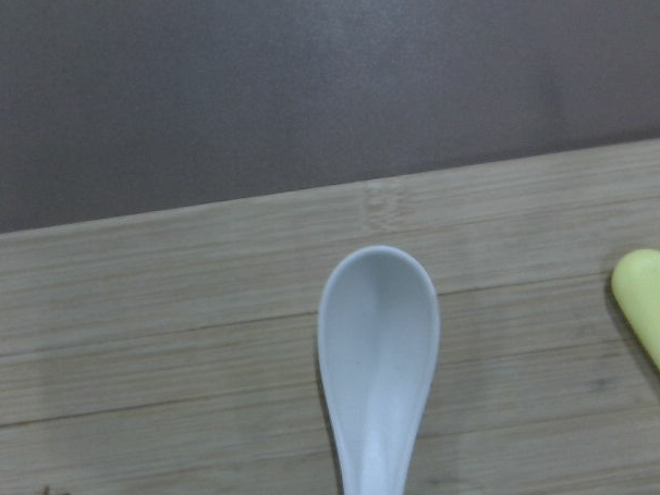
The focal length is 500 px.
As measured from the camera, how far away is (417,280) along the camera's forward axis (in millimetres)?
163

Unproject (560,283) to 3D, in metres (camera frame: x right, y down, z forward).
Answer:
(0.076, 0.012, 0.166)

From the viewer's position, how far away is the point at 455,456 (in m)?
0.162

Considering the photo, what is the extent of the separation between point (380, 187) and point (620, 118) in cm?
9.6

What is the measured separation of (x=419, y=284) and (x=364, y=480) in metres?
0.061

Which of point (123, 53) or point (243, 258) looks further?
point (123, 53)

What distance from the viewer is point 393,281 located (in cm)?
16.3

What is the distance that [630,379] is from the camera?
16.3cm

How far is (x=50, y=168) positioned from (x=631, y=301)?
20.5 centimetres

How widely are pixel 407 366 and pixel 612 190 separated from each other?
0.091 m

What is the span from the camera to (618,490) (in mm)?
161

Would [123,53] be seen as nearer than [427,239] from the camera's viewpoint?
No

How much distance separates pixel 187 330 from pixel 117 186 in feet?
0.201

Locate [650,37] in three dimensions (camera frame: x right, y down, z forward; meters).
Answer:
(0.121, -0.079, 0.189)

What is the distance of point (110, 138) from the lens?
0.612ft

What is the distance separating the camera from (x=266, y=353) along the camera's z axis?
6.53 inches

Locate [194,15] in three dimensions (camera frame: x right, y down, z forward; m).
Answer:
(-0.051, -0.088, 0.191)

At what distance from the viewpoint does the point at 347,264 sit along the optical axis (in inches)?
6.40

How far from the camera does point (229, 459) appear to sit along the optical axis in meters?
0.163

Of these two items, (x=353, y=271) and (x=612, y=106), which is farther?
(x=612, y=106)

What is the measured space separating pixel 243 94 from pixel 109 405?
0.119 m
